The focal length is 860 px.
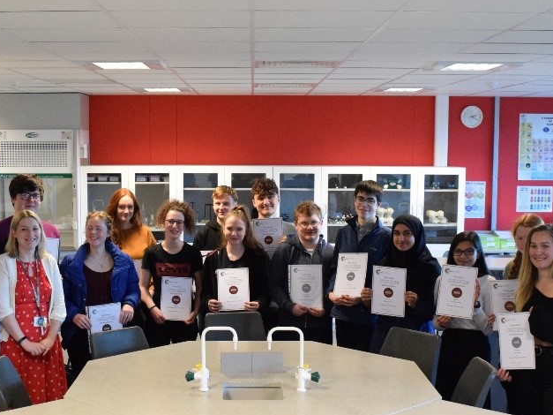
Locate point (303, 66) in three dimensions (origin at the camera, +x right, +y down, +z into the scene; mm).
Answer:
(203, -1062, 6633)

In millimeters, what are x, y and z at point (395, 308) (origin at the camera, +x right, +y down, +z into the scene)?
(746, 637, 5379)

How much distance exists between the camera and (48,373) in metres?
4.87

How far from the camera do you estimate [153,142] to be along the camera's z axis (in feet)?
33.4

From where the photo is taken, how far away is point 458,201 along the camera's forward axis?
9.81m

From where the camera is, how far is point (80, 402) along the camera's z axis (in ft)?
12.5

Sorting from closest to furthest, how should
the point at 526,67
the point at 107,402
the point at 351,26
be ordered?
1. the point at 107,402
2. the point at 351,26
3. the point at 526,67

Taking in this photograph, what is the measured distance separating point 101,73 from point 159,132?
9.91 feet

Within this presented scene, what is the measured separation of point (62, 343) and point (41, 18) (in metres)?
2.15

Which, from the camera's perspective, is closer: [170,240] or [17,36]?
[17,36]

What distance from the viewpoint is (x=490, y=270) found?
7844 mm

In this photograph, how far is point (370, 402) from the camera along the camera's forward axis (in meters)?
3.87

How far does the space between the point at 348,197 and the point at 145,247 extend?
13.5 ft

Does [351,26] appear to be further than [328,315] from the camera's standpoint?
No

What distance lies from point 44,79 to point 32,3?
407 centimetres

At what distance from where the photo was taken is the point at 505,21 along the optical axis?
4.43m

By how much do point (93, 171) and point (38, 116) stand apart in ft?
2.75

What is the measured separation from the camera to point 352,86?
864 centimetres

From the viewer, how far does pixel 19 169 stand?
30.9 feet

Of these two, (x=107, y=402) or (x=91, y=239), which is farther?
(x=91, y=239)

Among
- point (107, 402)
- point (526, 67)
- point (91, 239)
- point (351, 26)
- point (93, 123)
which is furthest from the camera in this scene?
point (93, 123)

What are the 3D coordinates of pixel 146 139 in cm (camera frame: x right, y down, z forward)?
(-154, -79, 1015)

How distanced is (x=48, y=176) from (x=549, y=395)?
650 cm
